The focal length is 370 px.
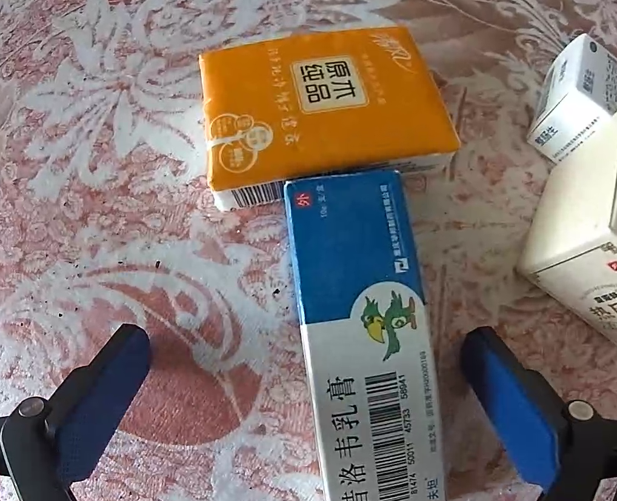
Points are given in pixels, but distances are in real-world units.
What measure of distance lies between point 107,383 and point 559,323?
0.149m

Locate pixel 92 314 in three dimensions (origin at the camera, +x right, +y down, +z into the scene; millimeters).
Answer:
(-77, 24, 116)

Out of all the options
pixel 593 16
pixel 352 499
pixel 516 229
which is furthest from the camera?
pixel 593 16

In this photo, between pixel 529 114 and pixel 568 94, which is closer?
pixel 568 94

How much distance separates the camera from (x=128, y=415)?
4.28 inches

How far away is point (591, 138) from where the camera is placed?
97 mm

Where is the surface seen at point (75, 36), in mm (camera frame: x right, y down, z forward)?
(-126, -112, 147)

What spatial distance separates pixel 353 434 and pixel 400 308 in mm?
35

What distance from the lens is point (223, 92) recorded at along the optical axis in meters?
0.104

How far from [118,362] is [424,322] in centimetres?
8.3

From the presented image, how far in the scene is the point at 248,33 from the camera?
14.4 cm

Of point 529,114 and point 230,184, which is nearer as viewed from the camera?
point 230,184

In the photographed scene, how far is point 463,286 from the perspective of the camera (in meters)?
0.119

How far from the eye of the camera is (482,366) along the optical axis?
9.8 cm

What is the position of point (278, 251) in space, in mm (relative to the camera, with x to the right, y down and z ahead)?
(-10, 0, 122)

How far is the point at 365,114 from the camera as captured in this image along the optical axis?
0.103 meters

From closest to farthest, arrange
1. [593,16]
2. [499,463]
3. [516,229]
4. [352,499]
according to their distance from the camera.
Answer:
[352,499] < [499,463] < [516,229] < [593,16]

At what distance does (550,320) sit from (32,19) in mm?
318

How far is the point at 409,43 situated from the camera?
0.360ft

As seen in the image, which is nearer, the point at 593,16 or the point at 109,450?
the point at 109,450

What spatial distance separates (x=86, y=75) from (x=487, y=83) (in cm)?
18.6

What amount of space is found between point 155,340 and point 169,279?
21 mm

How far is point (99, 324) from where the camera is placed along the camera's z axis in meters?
0.116
